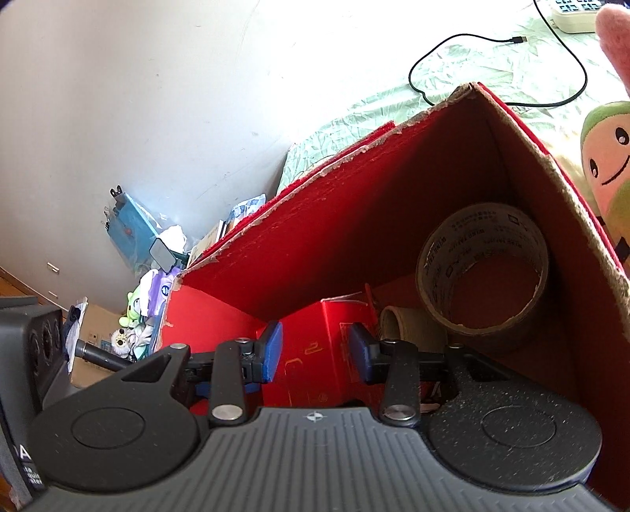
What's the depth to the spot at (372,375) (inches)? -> 3.7 inches.
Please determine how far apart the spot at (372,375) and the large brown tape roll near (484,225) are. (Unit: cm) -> 12.9 centimeters.
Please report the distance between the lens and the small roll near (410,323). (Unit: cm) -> 16.9 centimeters.
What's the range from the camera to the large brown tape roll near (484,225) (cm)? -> 16.6 centimeters.
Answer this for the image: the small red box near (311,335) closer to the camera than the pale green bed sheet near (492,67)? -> Yes.
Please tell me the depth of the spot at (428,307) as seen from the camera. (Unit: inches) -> 5.9 inches.
